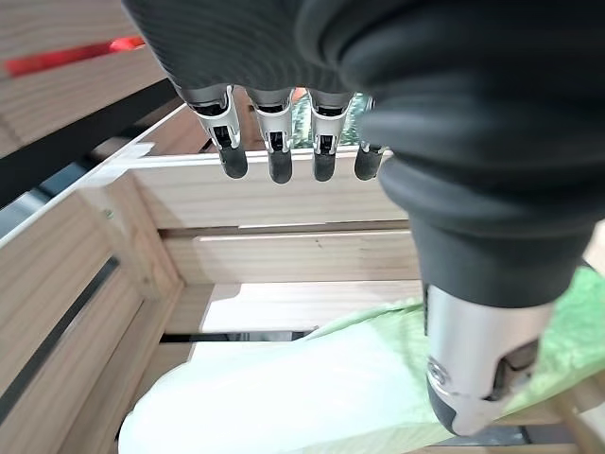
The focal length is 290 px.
In camera coordinates, the spot at x=228, y=328 has a depth of 31.0 cm.
Comparing how far the spot at x=559, y=203 and the spot at x=206, y=277 are from the camera, the nearer is the spot at x=559, y=203.
In camera coordinates, the spot at x=460, y=378 has a depth of 7.8 cm.
The actual distance between the spot at x=206, y=277 and the spot at x=559, y=203 is close to 34.7 cm.
As the crow flies, the spot at x=460, y=378 to the spot at x=159, y=135 is 42.0 cm.
